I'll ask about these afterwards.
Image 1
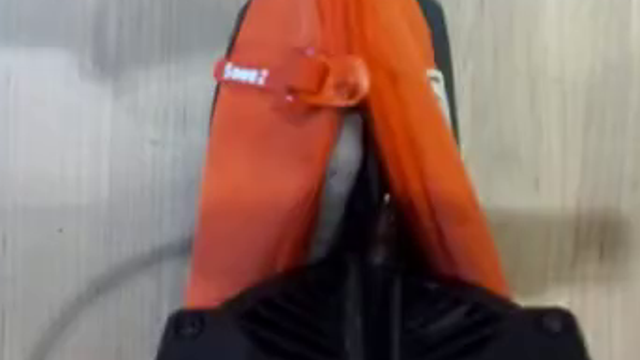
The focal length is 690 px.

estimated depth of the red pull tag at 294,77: 19 centimetres
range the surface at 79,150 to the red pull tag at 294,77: 12 centimetres
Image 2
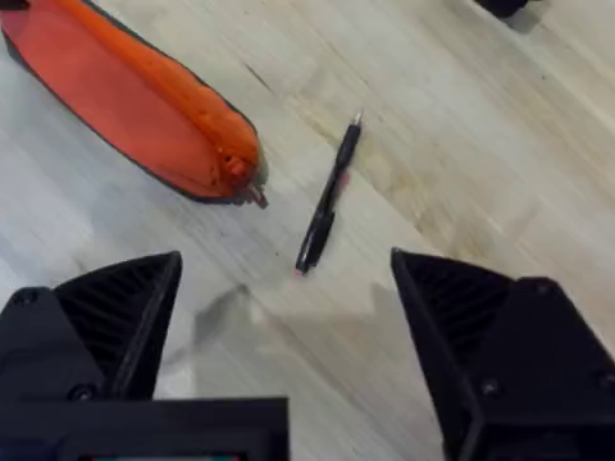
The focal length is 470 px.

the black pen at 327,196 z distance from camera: 37 centimetres
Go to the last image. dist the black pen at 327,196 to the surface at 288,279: 7 centimetres
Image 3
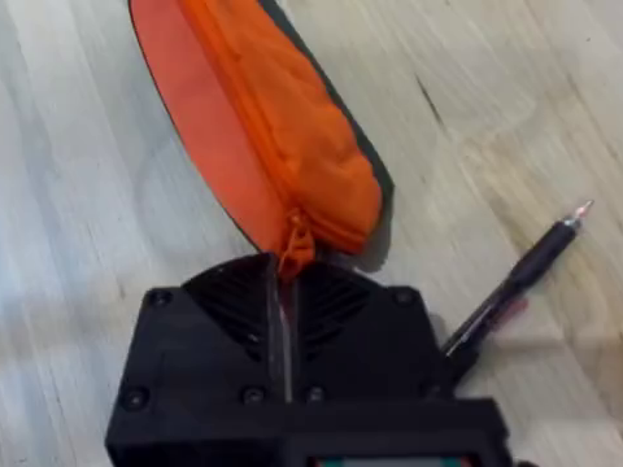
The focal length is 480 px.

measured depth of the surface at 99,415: 27 centimetres
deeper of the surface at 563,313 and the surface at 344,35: The surface at 344,35
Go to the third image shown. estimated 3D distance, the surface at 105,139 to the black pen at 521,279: 26 centimetres
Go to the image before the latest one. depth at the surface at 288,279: 37 centimetres
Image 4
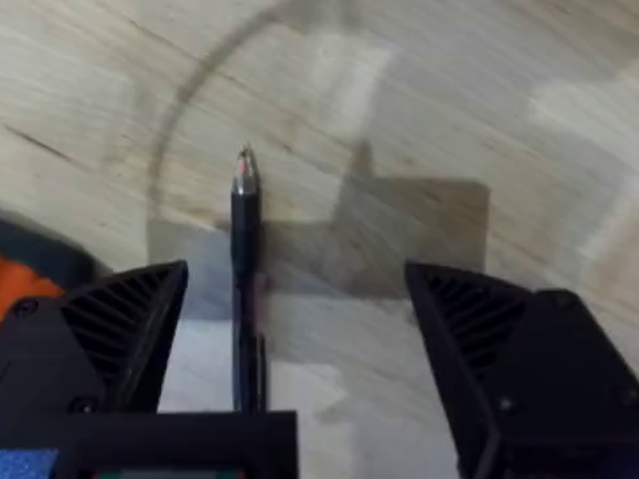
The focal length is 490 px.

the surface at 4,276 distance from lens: 19 centimetres
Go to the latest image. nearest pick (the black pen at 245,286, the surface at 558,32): The surface at 558,32
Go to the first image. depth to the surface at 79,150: 27 centimetres
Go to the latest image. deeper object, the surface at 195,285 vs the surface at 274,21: The surface at 195,285
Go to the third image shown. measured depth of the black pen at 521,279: 23 centimetres
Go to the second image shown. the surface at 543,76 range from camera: 42 centimetres
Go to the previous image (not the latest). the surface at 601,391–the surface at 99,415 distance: 27 centimetres
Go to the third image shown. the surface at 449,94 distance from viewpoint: 26 centimetres
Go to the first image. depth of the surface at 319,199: 19 centimetres
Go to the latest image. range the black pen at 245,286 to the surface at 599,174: 15 centimetres
